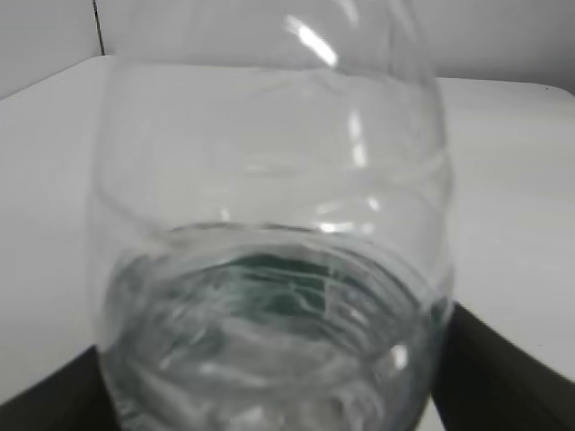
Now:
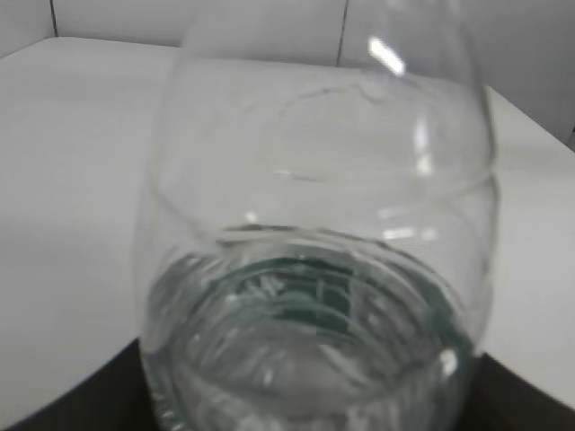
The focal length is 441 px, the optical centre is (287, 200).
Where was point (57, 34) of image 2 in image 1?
[103, 53]
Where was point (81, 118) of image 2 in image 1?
[105, 145]
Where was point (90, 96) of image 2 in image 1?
[120, 119]
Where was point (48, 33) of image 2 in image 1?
[96, 52]
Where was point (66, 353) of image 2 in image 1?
out of view
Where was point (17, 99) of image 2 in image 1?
[46, 124]
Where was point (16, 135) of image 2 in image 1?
[34, 165]
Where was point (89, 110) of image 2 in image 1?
[115, 135]
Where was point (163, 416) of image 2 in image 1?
on the gripper
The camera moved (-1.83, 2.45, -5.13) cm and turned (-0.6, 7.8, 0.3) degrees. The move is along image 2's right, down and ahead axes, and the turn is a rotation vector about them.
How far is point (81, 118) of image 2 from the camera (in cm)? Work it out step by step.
Match in image 1: (105, 145)
Lens distortion: small
Without the rotation = (105, 145) rotated by (0.6, -7.8, -0.3) degrees = (29, 137)
Shift in x = 29 − 81 = -52 px
Pixels from centre = 29 − 287 = -258 px
Depth = (focal length × move right − pixels from centre × move ahead) / shift = (441 × (-1.83) − (-258) × (-5.13)) / (-52) = (-807.03 − 1323.54) / (-52) = -2130.57 / (-52) = 41.0 cm
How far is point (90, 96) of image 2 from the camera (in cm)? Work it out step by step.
Match in image 1: (120, 119)
Lens distortion: small
Without the rotation = (120, 119) rotated by (0.6, -7.8, -0.3) degrees = (46, 110)
Shift in x = 46 − 90 = -44 px
Pixels from centre = 46 − 287 = -241 px
Depth = (focal length × move right − pixels from centre × move ahead) / shift = (441 × (-1.83) − (-241) × (-5.13)) / (-44) = (-807.03 − 1236.33) / (-44) = -2043.36 / (-44) = 46.4 cm
